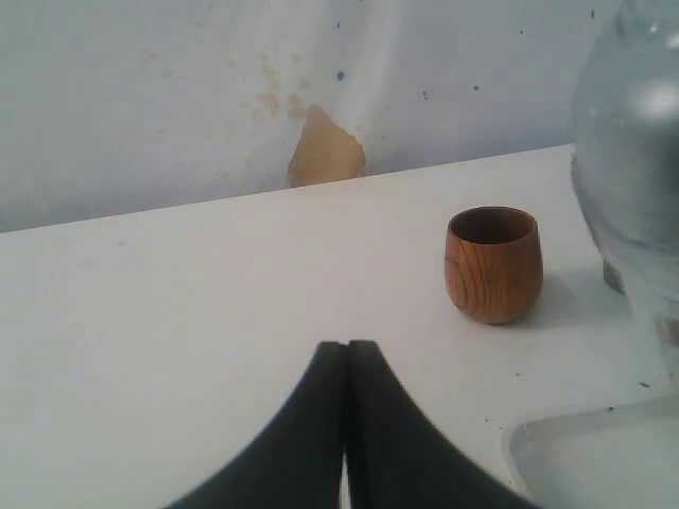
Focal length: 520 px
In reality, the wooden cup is 7 cm wide.
